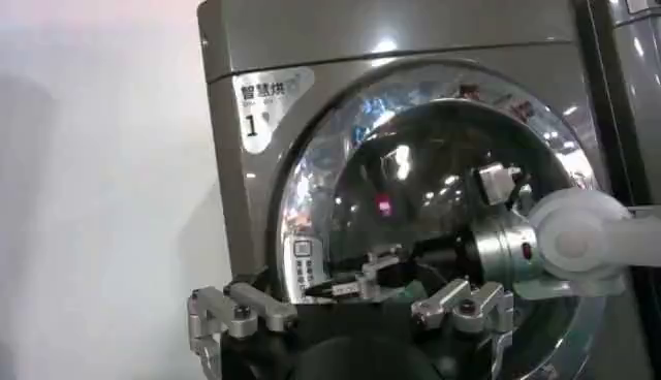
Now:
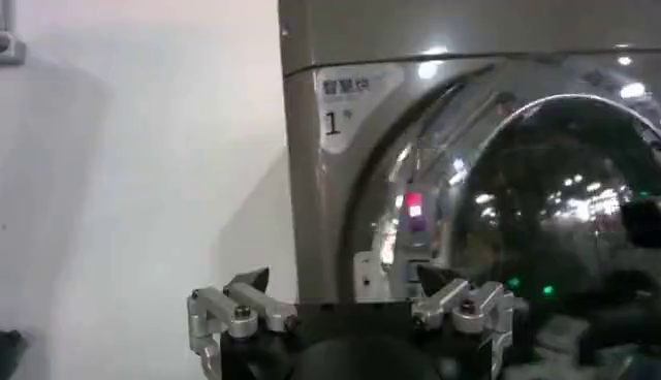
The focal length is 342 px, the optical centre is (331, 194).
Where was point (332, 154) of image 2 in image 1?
[253, 154]
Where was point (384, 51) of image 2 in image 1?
[296, 55]
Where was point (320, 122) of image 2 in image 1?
[241, 125]
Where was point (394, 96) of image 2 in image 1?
[306, 98]
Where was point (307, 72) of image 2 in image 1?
[226, 79]
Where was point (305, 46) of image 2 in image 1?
[223, 55]
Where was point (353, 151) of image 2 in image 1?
[272, 150]
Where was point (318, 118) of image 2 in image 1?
[239, 121]
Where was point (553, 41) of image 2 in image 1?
[447, 40]
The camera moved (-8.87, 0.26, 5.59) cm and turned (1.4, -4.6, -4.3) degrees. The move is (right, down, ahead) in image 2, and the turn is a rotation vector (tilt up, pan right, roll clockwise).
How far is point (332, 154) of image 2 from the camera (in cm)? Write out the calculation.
In image 1: (253, 154)
Lens distortion: small
With the camera's turn undone = (253, 154) rotated by (-1.4, 4.6, 4.3) degrees = (284, 158)
Parallax in x = 284 - 332 = -48 px
Pixels from centre = 284 - 331 = -47 px
Depth = (focal length * move right - pixels from centre * move ahead) / parallax = (342 * (-8.87) - (-47) * 5.59) / (-48) = (-3033.54 - (-262.73)) / (-48) = -2770.81 / (-48) = 57.7 cm
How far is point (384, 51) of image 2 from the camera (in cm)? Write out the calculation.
In image 1: (296, 55)
Lens distortion: small
With the camera's turn undone = (296, 55) rotated by (-1.4, 4.6, 4.3) degrees = (334, 64)
Parallax in x = 334 - 384 = -50 px
Pixels from centre = 334 - 331 = 3 px
Depth = (focal length * move right - pixels from centre * move ahead) / parallax = (342 * (-8.87) - 3 * 5.59) / (-50) = (-3033.54 - 16.77) / (-50) = -3050.31 / (-50) = 61.0 cm
